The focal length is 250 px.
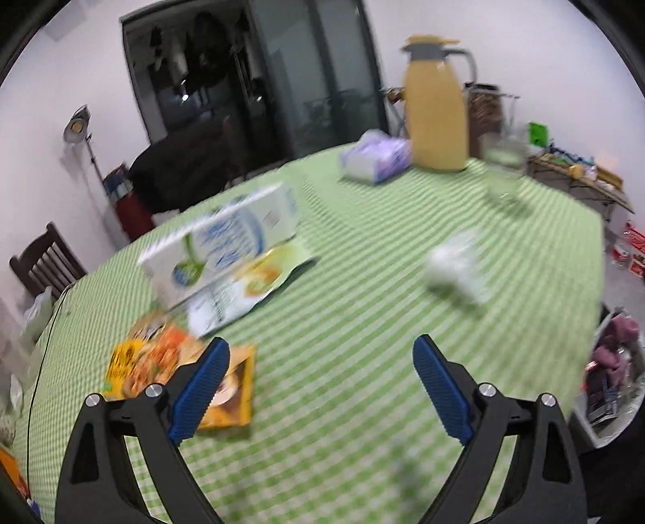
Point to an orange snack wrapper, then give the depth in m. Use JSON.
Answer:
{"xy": [157, 358], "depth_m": 0.169}

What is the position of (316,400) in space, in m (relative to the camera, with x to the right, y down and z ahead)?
(-0.003, 0.092, 0.162)

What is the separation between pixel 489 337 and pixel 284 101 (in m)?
2.21

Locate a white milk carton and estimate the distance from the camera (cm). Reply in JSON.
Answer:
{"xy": [225, 237], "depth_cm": 28.3}

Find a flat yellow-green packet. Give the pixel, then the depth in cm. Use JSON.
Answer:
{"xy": [250, 282], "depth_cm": 27.1}

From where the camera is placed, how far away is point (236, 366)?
0.17 m

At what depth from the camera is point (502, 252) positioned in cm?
22.9

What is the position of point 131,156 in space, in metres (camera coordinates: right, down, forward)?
(-1.316, -0.805, 1.210)

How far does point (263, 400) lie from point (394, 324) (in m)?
0.12

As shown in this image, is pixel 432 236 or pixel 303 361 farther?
pixel 432 236

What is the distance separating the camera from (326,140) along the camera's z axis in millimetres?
2124

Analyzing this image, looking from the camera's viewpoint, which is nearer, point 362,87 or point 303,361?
point 303,361

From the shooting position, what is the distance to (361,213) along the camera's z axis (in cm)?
35.7

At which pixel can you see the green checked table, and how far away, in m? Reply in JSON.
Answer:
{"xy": [363, 362], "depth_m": 0.178}

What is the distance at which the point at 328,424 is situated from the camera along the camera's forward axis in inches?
5.72

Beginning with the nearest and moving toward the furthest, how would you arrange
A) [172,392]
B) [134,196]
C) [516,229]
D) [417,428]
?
1. [172,392]
2. [417,428]
3. [516,229]
4. [134,196]

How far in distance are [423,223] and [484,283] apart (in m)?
0.13

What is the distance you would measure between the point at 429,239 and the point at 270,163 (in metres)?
3.43

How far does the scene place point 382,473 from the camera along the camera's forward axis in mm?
111

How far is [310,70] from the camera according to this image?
1661mm

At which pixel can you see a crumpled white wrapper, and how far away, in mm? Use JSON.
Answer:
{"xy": [458, 270], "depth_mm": 187}

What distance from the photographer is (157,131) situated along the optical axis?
2335 millimetres
